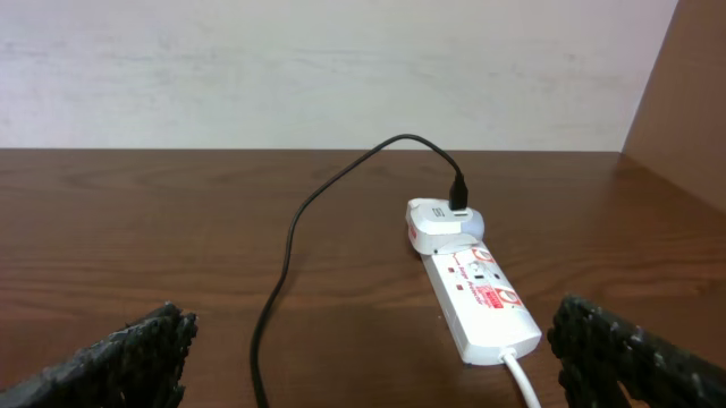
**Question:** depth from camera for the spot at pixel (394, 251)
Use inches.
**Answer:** approx. 15.9 inches

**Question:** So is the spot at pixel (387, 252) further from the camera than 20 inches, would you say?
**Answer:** no

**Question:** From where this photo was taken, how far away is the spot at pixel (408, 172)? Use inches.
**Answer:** approx. 22.6 inches

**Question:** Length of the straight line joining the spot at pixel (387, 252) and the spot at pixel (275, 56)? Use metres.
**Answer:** approx. 0.348 metres

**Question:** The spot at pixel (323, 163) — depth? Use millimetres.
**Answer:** approx. 587 millimetres

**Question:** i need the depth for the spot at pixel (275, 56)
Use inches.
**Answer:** approx. 21.6 inches

